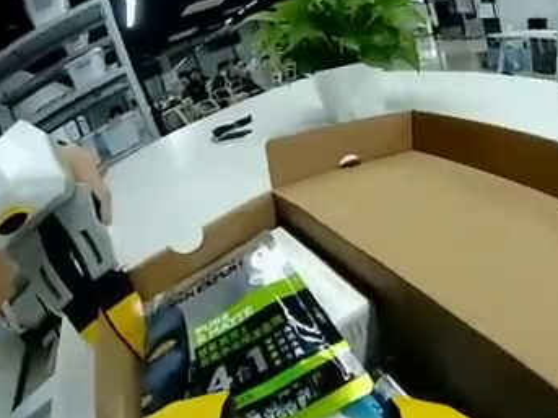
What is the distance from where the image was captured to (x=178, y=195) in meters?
0.70

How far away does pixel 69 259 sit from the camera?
220 mm

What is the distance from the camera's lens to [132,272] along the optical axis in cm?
26.6

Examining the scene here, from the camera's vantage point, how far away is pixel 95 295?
0.744 ft

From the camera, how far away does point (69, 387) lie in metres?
0.24

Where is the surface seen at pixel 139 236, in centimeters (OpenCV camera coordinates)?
(-23.2, 4.1, 53.5)

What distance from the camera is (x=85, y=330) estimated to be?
22.5 centimetres

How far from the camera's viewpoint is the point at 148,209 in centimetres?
65.1

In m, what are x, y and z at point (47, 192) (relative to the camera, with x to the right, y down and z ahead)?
(-0.141, -0.014, 0.176)

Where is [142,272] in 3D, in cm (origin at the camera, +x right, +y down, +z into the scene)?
(-11.5, 5.1, 26.8)

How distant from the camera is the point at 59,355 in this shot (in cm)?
28.1

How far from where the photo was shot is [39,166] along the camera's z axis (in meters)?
0.17
